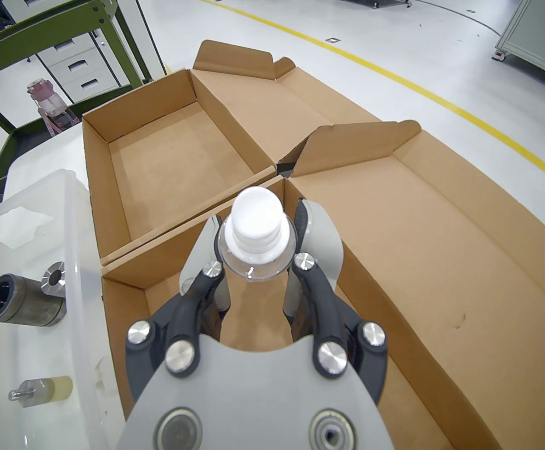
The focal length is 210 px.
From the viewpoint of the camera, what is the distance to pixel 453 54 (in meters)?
1.64

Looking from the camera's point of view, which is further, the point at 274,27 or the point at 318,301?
the point at 274,27

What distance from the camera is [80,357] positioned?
133 millimetres

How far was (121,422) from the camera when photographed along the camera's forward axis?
13.0 cm

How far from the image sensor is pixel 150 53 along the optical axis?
1.46m

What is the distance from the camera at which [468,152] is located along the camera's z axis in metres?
1.06

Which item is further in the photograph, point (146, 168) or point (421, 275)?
point (146, 168)

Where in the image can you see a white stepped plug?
[255,219]

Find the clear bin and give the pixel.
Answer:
(43, 200)

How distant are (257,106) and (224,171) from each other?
0.12 metres

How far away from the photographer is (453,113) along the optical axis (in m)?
1.23

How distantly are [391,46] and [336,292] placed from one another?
2520 millimetres

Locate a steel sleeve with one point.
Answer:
[25,300]

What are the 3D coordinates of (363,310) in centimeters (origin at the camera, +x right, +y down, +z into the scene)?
(9.7, 9.2, 19.6)

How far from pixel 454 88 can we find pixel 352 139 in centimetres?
192.0

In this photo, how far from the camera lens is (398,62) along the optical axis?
1578mm

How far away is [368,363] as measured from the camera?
6.1cm

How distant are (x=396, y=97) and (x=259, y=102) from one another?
1494 mm

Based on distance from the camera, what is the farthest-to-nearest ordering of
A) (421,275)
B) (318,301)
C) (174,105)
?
(174,105), (421,275), (318,301)

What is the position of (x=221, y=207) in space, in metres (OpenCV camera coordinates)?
(-0.046, -0.010, 0.213)
